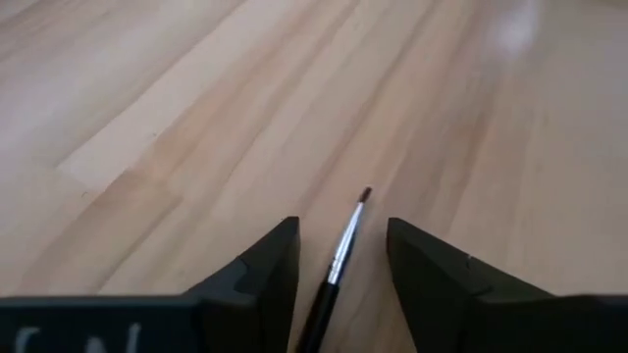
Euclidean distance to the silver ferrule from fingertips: 0.2 in.
